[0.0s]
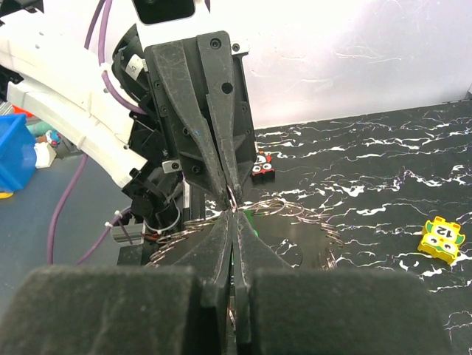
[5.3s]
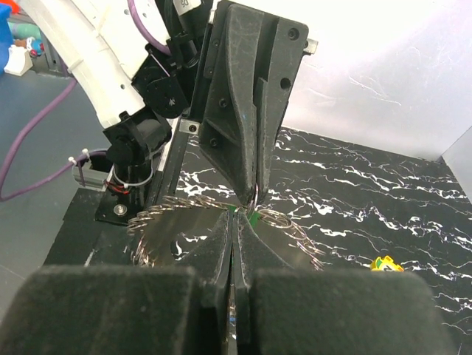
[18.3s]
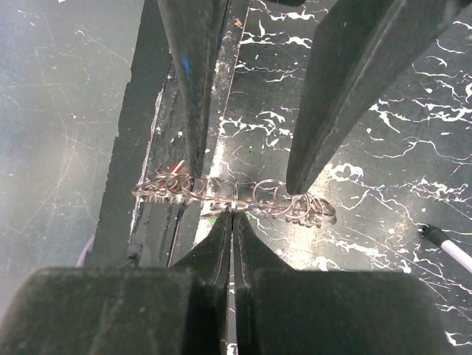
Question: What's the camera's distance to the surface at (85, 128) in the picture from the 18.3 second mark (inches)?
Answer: About 17.0 inches

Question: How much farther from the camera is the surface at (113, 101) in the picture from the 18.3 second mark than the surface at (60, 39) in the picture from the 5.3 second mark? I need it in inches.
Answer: 3.1 inches

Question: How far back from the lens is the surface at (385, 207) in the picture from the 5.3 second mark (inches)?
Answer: About 24.5 inches

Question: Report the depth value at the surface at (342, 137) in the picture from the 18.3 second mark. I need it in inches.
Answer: About 3.8 inches

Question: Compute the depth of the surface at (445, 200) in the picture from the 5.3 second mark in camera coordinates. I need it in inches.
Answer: About 27.0 inches

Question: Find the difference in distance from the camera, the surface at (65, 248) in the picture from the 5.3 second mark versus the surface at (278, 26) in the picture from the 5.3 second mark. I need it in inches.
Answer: About 8.9 inches

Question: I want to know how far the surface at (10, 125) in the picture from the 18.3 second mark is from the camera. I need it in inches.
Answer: About 17.7 inches

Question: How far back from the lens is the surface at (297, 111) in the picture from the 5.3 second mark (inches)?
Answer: About 29.5 inches

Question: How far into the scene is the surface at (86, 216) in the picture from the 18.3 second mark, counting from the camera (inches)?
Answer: About 17.2 inches

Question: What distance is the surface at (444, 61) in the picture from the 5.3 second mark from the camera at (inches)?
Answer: About 24.9 inches

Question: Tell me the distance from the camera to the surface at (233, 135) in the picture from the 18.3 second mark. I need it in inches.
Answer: About 16.0 inches

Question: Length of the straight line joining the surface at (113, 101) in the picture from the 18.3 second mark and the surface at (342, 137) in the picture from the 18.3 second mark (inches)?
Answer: About 16.0 inches

